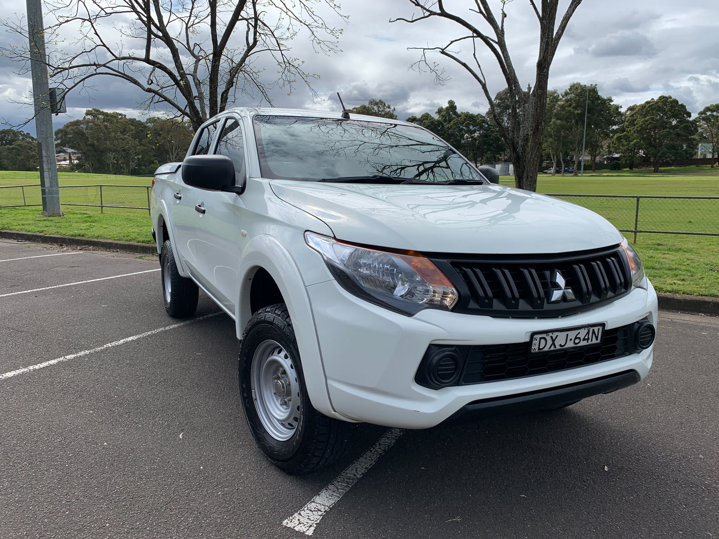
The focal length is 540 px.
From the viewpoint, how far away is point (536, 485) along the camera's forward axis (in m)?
2.63

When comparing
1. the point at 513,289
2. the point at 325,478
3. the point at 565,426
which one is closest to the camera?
the point at 513,289

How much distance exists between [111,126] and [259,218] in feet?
255

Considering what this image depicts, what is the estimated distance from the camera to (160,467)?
2.74 m

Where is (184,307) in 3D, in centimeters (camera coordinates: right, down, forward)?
(-176, 38, 541)

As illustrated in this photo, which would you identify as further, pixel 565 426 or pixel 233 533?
pixel 565 426

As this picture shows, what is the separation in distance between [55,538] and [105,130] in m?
78.7

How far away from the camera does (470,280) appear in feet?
7.09

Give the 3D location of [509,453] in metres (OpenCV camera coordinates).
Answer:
(0.82, 1.01, 2.94)

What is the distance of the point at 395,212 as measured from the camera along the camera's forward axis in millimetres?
2436

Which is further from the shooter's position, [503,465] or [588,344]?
[503,465]

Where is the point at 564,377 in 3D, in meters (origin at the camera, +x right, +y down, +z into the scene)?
(0.88, 0.46, 2.30)

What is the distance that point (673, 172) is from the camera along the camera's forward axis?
2943 inches

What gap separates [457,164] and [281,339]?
2.15 m

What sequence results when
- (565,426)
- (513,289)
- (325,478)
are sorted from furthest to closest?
(565,426) → (325,478) → (513,289)

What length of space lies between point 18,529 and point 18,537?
0.06 meters

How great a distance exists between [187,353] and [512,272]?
10.4 ft

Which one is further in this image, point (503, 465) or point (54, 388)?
point (54, 388)

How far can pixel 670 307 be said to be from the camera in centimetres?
617

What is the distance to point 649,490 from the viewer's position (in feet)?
8.54

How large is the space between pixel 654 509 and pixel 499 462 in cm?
73

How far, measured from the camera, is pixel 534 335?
86.0 inches

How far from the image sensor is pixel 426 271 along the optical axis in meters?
2.14
